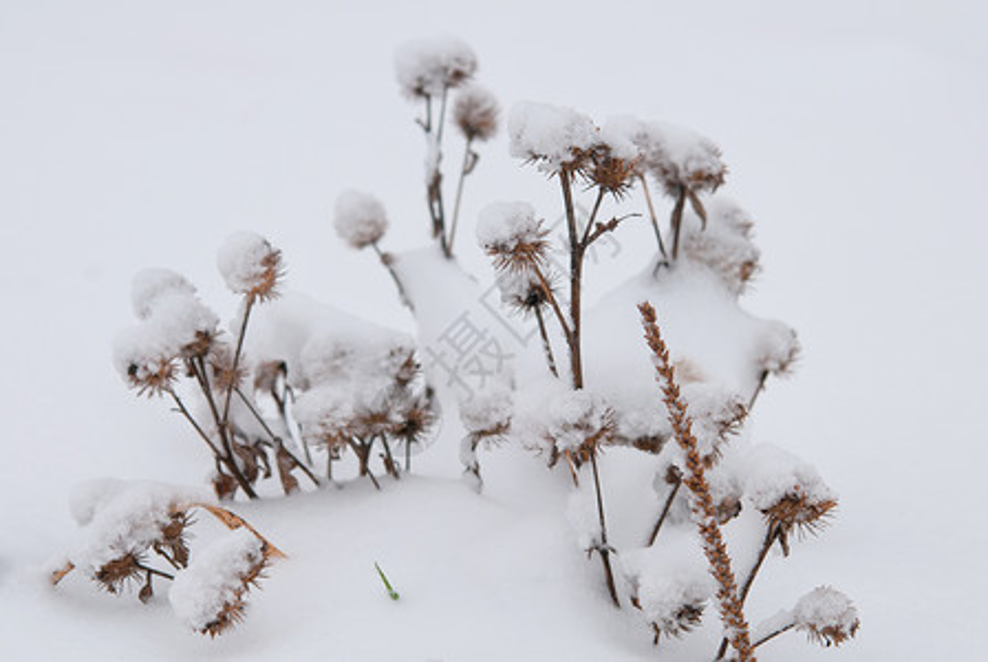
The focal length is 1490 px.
**Question:** Checking: how far is the snow covered seed head at (219, 583) from the dried stem at (603, 535)? (Unit: cm)
**Answer:** About 15.3 centimetres.

**Question:** What is the depth value of the snow covered seed head at (219, 583)? (Unit: cm)
**Answer:** About 57.0 centimetres.

**Question:** depth from camera for point (43, 521)
(Unit: cm)
**Answer:** About 70.8 centimetres.

**Question:** For this image, determine the depth of the spiky seed pod at (581, 424). (Unit: cm)
**Answer:** About 57.1 centimetres.

**Question:** Checking: how far is point (67, 442) from the spiky seed pod at (581, 424)? (Unit: cm)
**Answer:** About 35.2 centimetres.

**Question:** How far off is the dried stem at (603, 535) from whoever took this picture? (Unit: cm)
**Answer:** About 60.4 centimetres.

